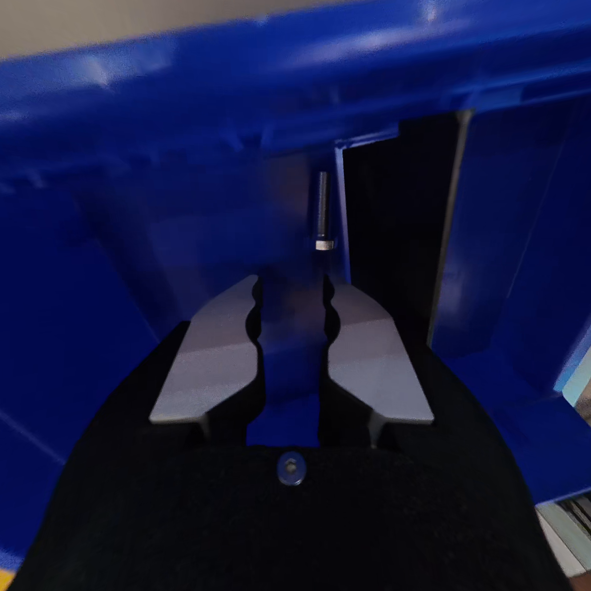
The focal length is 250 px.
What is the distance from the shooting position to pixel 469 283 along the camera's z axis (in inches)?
7.21

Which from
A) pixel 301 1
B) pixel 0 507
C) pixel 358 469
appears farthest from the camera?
pixel 301 1

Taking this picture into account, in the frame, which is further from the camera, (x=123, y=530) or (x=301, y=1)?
(x=301, y=1)

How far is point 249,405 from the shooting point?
2.81 inches

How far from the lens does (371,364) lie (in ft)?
0.25

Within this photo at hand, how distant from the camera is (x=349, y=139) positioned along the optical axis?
0.10 m

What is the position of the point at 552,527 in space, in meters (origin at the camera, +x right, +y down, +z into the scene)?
(2.914, 2.631, 2.813)

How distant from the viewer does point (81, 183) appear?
11.1 cm

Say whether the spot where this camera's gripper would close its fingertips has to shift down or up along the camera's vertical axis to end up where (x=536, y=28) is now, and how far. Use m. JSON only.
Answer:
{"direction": "up", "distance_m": 0.023}

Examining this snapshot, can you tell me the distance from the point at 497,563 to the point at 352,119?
0.09m

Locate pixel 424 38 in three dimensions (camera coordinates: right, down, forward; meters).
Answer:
(0.015, -0.029, 0.028)

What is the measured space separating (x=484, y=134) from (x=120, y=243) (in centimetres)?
20.0

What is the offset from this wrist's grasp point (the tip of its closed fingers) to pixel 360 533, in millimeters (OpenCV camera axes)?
(12, 49, -102)

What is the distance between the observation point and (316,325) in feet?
0.59

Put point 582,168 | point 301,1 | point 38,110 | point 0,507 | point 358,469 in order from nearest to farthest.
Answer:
point 38,110 → point 358,469 → point 0,507 → point 301,1 → point 582,168

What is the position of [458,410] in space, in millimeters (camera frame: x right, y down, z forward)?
(42, 29, 64)

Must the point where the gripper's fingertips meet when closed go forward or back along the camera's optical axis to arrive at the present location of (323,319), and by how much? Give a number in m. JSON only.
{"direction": "forward", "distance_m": 0.033}

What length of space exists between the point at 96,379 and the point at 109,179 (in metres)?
0.09

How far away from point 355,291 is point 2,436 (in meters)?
0.13

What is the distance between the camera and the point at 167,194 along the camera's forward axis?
0.396 ft

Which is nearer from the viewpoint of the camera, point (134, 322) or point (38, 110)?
point (38, 110)

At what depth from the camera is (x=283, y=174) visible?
125mm

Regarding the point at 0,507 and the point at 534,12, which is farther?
the point at 0,507

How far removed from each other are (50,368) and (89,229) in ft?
0.22

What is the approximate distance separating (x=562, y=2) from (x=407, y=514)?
0.07 m

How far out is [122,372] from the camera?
128 millimetres

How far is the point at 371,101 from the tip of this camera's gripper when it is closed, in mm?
103
